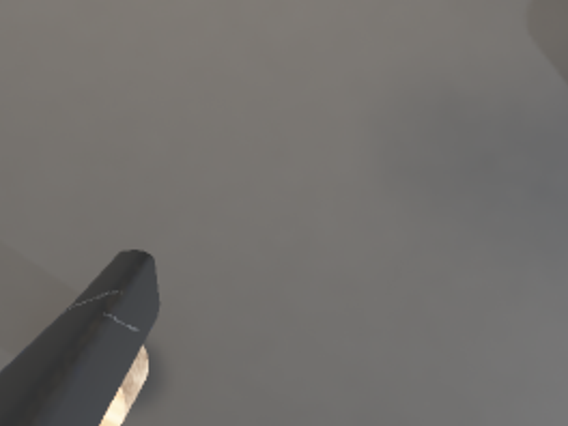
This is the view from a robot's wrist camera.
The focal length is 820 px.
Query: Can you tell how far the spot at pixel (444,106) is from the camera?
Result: ~240 millimetres
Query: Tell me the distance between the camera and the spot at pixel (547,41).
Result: ~226 millimetres
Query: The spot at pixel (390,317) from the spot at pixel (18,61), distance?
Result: ~141 millimetres
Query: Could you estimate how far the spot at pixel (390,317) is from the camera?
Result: ~274 millimetres
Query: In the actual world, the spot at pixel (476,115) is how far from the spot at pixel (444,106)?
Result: ~10 millimetres
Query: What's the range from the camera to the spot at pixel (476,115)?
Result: ~239 millimetres
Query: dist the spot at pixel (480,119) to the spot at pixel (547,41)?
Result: ~30 millimetres
